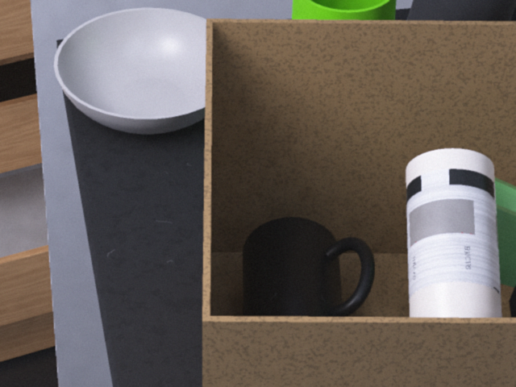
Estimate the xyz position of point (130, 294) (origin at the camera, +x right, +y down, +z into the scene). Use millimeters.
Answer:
(-97, 76, 1363)

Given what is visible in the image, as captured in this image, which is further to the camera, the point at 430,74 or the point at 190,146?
the point at 190,146

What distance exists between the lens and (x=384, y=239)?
139.1cm

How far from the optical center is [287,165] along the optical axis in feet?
4.40

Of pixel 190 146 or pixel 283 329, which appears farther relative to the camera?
pixel 190 146

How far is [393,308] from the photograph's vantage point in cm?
135.4

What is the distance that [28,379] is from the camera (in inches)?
101.92

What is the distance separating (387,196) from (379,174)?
2.3 cm

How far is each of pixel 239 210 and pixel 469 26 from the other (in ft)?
0.77

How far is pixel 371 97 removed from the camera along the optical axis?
1.30 metres

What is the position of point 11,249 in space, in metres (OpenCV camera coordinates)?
(-0.354, 0.081, 2.592)

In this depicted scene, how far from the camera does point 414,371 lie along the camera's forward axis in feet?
3.48

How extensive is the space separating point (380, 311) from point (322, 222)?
0.08 m

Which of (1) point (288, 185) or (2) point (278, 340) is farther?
(1) point (288, 185)

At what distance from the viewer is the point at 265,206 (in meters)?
1.37

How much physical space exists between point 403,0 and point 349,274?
602 millimetres

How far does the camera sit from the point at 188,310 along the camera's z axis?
135.2 centimetres
